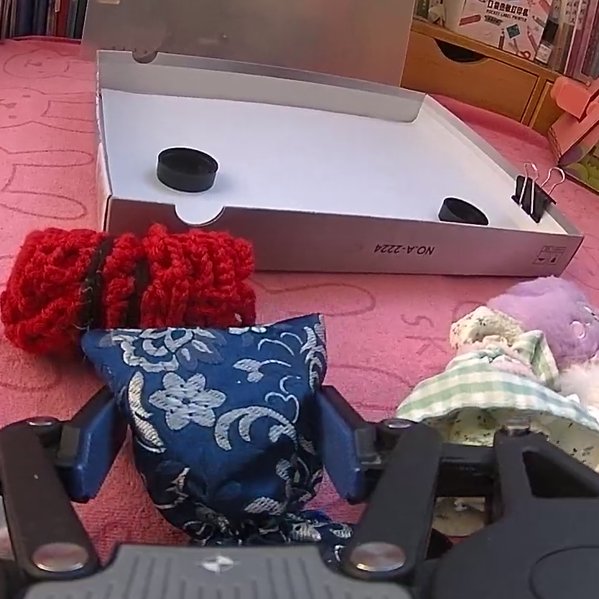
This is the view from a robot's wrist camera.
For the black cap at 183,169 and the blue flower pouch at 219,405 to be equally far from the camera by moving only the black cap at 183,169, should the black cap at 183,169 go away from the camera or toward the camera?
Toward the camera
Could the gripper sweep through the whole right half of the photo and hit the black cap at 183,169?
No
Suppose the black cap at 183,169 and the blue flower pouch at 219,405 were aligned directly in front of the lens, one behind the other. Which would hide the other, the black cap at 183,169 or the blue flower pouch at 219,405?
The blue flower pouch
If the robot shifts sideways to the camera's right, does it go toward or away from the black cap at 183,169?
Away from
